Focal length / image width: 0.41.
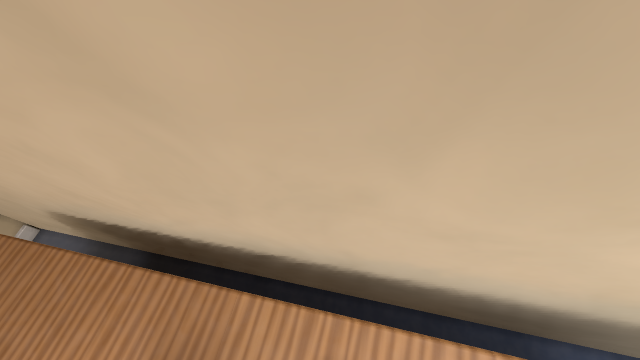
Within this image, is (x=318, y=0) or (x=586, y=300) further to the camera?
(x=586, y=300)

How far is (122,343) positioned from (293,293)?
888 millimetres

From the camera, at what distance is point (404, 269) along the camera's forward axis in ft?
2.71

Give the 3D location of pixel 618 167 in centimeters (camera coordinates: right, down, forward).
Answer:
(31.4, -1.3, 29.3)

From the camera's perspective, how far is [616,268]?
0.50 meters

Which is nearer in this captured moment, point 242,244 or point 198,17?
point 198,17

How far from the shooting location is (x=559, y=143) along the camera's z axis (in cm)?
28.4

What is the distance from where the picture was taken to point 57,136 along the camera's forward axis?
56.0cm

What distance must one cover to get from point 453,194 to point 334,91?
246 millimetres

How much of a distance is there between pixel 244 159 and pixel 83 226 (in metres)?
1.68

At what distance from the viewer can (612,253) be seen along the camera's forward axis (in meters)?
0.46

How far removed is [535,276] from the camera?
62.8 centimetres

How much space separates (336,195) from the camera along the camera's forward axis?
1.650 feet

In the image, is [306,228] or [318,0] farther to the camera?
[306,228]

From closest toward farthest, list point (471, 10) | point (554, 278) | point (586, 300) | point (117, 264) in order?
point (471, 10) → point (554, 278) → point (586, 300) → point (117, 264)

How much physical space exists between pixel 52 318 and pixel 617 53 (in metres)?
1.45

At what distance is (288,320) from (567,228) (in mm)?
681

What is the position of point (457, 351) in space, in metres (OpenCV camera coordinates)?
(0.339, 0.423, 0.687)

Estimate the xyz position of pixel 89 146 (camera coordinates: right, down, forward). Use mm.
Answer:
(-469, -68, 567)

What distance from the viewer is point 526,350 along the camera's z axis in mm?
1275

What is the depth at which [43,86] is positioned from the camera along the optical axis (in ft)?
1.35

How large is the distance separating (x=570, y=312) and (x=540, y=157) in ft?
2.70

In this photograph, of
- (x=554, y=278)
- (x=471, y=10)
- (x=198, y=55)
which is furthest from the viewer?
(x=554, y=278)
